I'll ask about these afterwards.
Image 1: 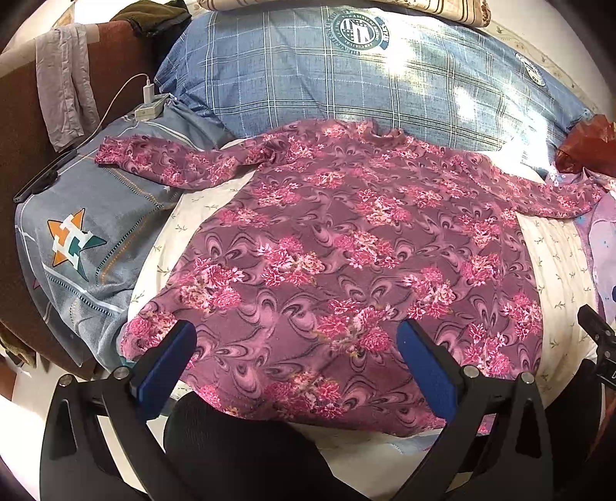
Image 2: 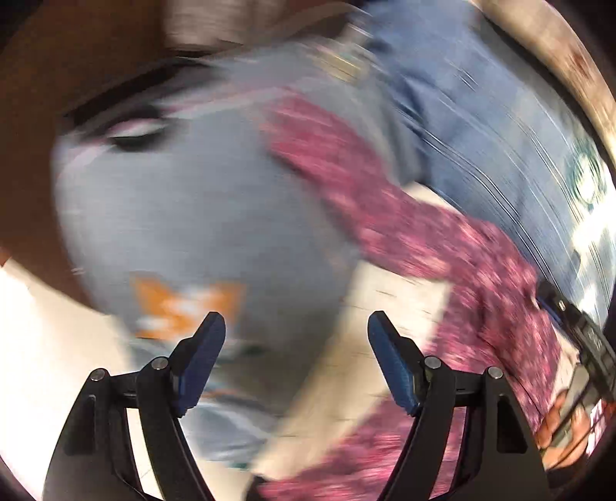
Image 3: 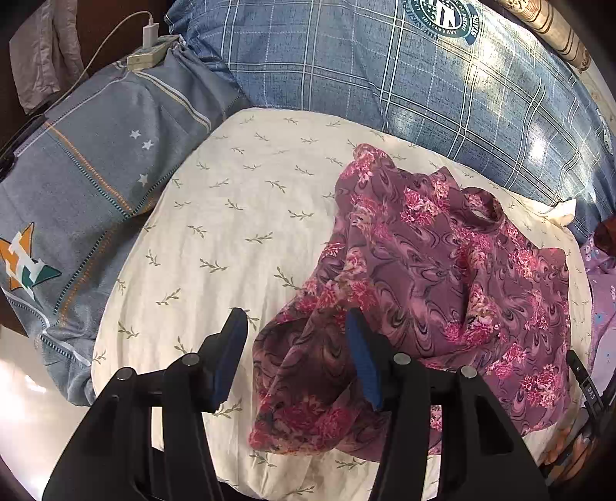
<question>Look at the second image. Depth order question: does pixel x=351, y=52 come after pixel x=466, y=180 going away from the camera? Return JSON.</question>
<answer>{"estimate": false}</answer>
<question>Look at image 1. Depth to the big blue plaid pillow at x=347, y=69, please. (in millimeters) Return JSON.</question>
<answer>{"estimate_mm": 415}</answer>
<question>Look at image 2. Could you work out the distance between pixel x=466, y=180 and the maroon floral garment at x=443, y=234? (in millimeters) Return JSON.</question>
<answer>{"estimate_mm": 154}</answer>
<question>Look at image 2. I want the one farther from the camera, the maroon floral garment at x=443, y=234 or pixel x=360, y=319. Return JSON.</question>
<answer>{"estimate": "maroon floral garment at x=443, y=234"}</answer>
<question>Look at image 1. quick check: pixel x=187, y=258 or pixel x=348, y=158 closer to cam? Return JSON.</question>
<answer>{"estimate": "pixel x=187, y=258"}</answer>
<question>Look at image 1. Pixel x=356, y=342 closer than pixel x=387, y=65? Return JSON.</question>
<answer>{"estimate": true}</answer>
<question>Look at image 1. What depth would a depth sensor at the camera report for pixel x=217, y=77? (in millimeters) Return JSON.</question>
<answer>{"estimate_mm": 441}</answer>
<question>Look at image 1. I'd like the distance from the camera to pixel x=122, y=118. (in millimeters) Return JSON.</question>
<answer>{"estimate_mm": 382}</answer>
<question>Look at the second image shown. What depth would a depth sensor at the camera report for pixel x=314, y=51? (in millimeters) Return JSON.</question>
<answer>{"estimate_mm": 251}</answer>
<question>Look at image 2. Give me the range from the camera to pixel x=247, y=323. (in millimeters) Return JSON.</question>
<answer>{"estimate_mm": 183}</answer>
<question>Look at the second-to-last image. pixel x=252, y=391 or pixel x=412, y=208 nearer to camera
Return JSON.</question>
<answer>{"estimate": "pixel x=252, y=391"}</answer>
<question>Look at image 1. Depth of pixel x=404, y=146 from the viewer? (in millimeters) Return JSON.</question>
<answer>{"estimate_mm": 413}</answer>
